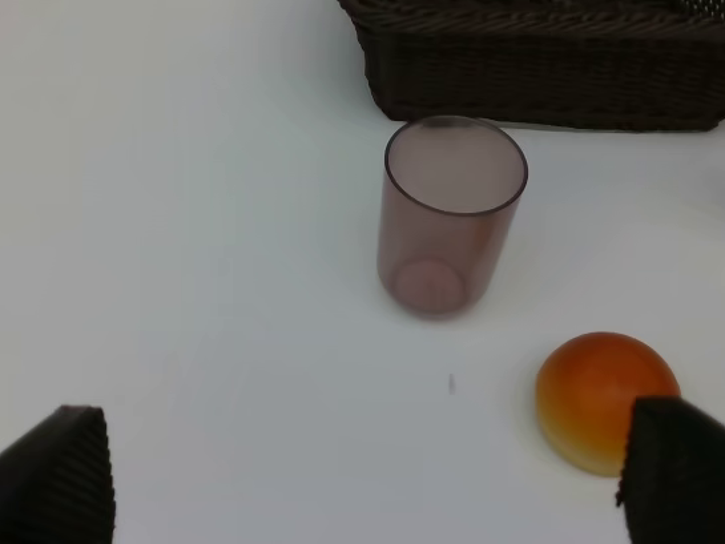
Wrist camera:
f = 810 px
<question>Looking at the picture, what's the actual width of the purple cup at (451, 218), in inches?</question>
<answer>2.6 in.</answer>
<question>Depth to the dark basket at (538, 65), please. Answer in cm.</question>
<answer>49.8 cm.</answer>
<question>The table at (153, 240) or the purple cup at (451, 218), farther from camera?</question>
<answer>The table.</answer>
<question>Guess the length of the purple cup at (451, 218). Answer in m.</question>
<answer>0.112 m.</answer>
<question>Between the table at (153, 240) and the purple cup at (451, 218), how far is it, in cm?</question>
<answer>19.6 cm.</answer>
